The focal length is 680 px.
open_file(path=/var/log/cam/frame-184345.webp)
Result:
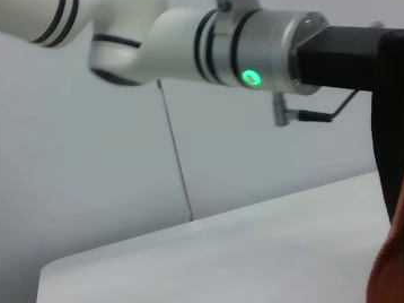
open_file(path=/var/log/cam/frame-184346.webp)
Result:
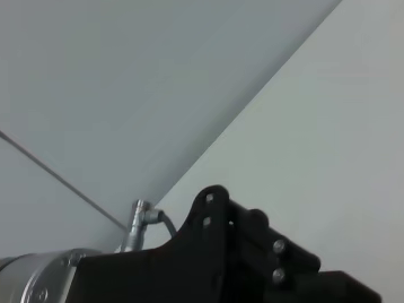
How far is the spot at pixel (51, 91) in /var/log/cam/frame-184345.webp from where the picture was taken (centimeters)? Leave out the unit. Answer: 80.3
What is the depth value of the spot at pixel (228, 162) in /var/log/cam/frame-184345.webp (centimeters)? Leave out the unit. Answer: 85.5
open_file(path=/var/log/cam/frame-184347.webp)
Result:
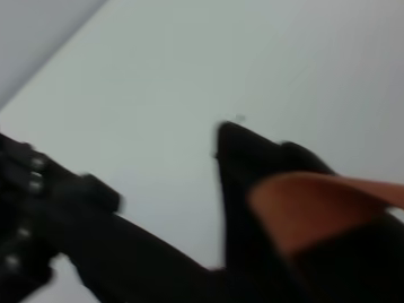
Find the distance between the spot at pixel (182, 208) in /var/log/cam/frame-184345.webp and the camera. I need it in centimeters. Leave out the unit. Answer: 85.2
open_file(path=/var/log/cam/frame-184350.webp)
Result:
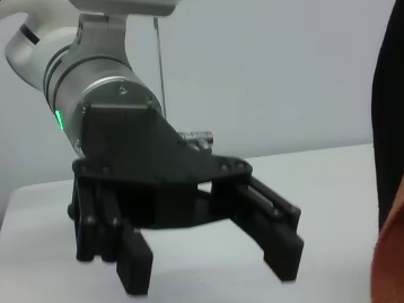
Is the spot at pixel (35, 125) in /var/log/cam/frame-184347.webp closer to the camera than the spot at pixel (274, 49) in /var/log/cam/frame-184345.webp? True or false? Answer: False
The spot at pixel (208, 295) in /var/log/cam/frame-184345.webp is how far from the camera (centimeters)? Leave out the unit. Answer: 60.1
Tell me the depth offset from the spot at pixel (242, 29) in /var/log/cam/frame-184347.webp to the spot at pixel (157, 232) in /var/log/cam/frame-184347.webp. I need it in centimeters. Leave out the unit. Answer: -9.9
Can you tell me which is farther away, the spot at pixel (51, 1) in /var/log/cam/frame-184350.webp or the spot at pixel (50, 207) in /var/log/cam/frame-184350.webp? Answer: spot at pixel (50, 207) in /var/log/cam/frame-184350.webp
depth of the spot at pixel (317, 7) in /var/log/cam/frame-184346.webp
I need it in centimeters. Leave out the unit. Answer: 74.7
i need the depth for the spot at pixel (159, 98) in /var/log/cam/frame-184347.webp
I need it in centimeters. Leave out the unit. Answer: 59.7
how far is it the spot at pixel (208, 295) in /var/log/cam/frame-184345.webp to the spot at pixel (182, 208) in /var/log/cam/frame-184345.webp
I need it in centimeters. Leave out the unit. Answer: 25.8
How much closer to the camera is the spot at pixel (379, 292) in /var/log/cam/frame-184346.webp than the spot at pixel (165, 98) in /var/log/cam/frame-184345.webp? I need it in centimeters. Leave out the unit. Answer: 36.6
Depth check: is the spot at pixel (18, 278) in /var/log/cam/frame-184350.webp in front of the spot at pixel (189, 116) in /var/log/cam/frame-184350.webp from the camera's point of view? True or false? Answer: True
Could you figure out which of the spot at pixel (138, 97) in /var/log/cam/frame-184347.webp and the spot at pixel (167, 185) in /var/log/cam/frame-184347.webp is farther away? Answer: spot at pixel (138, 97) in /var/log/cam/frame-184347.webp
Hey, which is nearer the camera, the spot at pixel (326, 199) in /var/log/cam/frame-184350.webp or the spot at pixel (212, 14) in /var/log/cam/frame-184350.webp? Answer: spot at pixel (326, 199) in /var/log/cam/frame-184350.webp
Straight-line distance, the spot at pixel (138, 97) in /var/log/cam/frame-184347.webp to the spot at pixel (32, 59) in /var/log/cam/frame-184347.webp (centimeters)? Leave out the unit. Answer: 19.2
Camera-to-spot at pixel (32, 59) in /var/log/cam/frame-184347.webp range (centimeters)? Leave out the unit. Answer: 74.5
